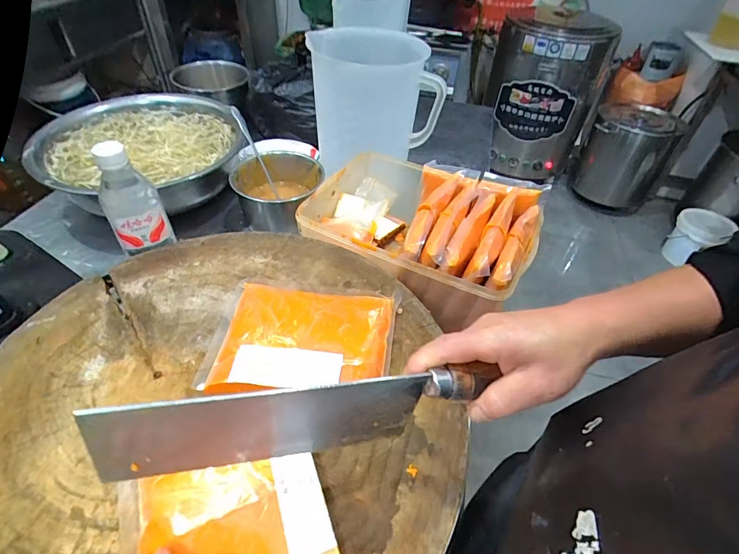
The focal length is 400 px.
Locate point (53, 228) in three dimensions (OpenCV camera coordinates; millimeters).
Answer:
(-527, -81, 673)

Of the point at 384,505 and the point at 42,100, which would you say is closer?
the point at 384,505

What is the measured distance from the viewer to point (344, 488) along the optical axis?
1.096ft

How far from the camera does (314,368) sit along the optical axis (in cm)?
37.3

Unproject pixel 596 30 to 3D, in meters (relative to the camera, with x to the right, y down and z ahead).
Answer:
(0.901, -0.979, 1.611)

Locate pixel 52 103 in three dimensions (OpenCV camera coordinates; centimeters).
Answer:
(-148.2, -81.0, 189.1)

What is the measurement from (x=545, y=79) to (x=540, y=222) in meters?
1.545

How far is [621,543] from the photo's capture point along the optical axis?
169 millimetres

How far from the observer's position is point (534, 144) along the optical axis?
2028mm

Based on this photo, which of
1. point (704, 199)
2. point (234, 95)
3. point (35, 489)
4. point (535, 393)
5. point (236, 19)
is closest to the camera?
point (535, 393)

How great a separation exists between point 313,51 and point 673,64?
2026mm

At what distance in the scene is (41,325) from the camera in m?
0.419

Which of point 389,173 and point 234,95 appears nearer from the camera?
point 389,173

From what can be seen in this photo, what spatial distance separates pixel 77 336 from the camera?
41.5 cm

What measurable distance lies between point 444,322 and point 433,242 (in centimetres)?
11.1

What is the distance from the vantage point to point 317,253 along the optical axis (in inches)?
20.58

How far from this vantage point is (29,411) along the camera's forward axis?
360mm

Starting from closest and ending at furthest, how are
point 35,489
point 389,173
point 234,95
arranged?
point 35,489 < point 389,173 < point 234,95

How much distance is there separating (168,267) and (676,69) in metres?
2.379

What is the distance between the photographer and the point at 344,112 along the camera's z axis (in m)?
0.731

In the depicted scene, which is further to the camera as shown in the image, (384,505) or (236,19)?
(236,19)

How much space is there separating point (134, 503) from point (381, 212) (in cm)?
47.0

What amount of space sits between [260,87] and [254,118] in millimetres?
83
